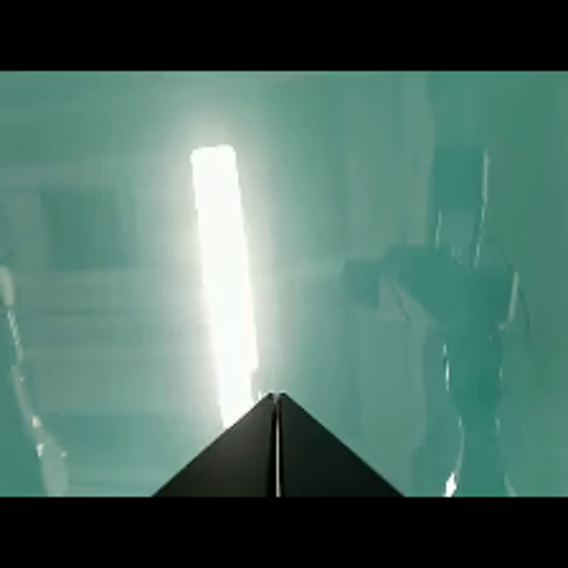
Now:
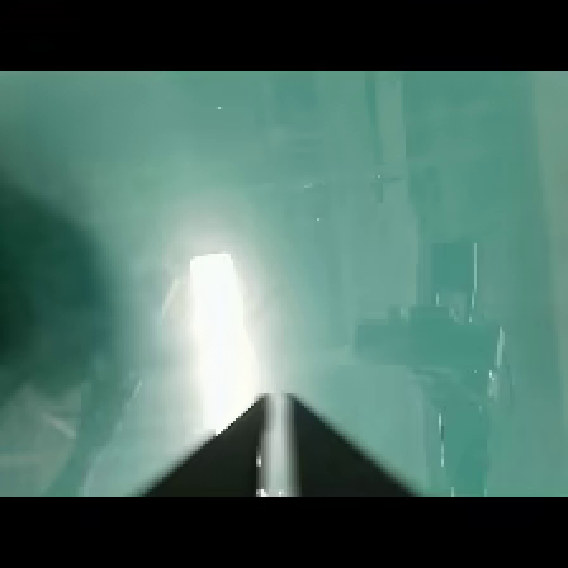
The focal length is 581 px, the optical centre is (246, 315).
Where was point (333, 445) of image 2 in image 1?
on the gripper
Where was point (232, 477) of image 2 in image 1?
on the gripper
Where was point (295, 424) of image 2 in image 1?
on the gripper
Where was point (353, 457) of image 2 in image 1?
on the gripper
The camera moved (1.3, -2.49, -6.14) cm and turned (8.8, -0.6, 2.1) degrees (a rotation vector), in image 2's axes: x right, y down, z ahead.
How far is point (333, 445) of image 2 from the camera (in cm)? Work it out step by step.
In image 1: it moves with the camera, so can't triangulate
Estimated depth ≈ 15.3 cm
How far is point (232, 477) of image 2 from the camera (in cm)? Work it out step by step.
In image 1: it moves with the camera, so can't triangulate
Estimated depth ≈ 13.5 cm
